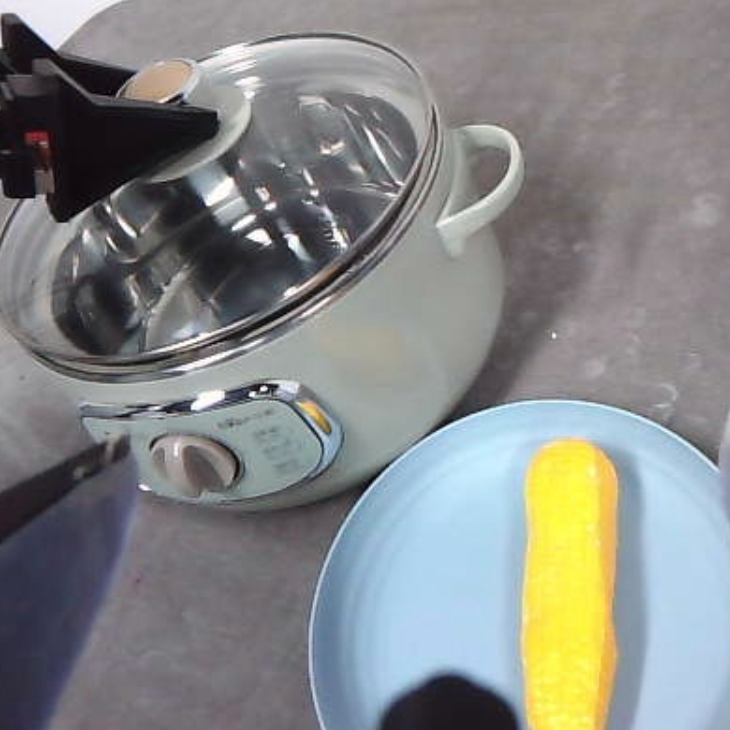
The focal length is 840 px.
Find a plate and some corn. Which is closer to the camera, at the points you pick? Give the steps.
Plate: pixel (403, 596), depth: about 39.7 cm
Corn: pixel (566, 588), depth: about 34.2 cm
Compare the depths: 34.2 < 39.7
Closer to the camera: corn
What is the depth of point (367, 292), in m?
0.36
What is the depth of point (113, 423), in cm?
37.9
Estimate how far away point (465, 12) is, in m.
0.76
